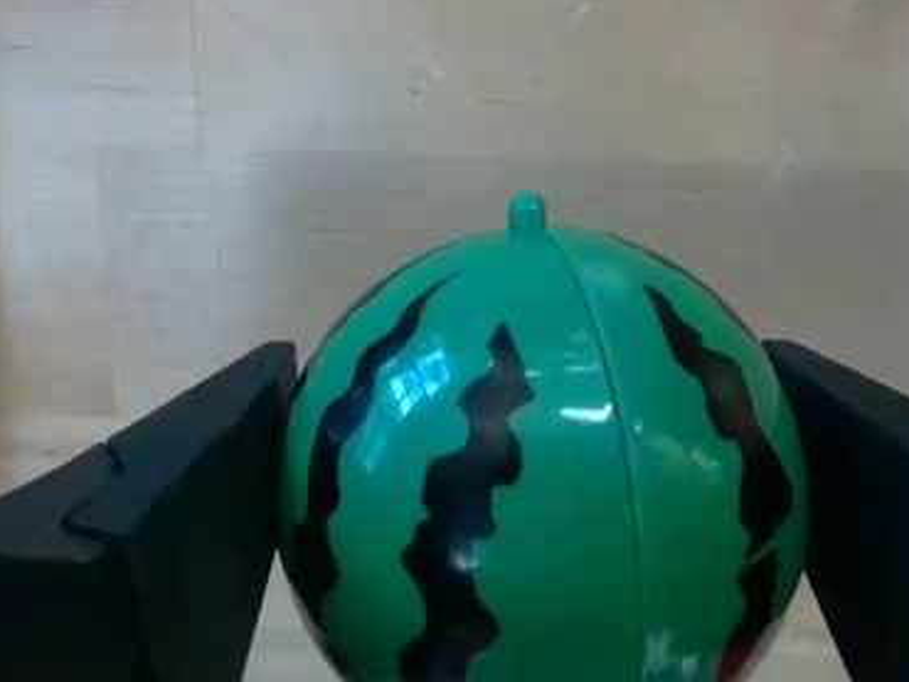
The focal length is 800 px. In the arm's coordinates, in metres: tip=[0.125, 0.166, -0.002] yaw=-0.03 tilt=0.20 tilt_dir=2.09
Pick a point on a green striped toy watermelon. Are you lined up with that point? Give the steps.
Green striped toy watermelon: at (535, 449)
Spot straight below the gripper: (545, 386)
Gap right in the picture: about 0.000 m
Gap up in the picture: about 0.008 m (measured parallel to the ground, though from here the point appears below the landing spot)
Picture right, in the arm's axes = (cos(yaw), sin(yaw)) = (cos(-0.03), sin(-0.03)) = (1.000, -0.030)
Picture up, in the arm's axes = (-sin(yaw), cos(yaw)) = (0.030, 1.000)
Move = gap right * picture right + gap up * picture up = 0.000 * (1.000, -0.030) + 0.008 * (0.030, 1.000) = (0.000, 0.008) m
New position = tip + move = (0.125, 0.166) + (0.000, 0.008) = (0.125, 0.174) m
Distance to move = sqrt(0.000^2 + 0.008^2) = 0.008 m
Lined up (within 0.02 m)? 0.008 < 0.02, so yes
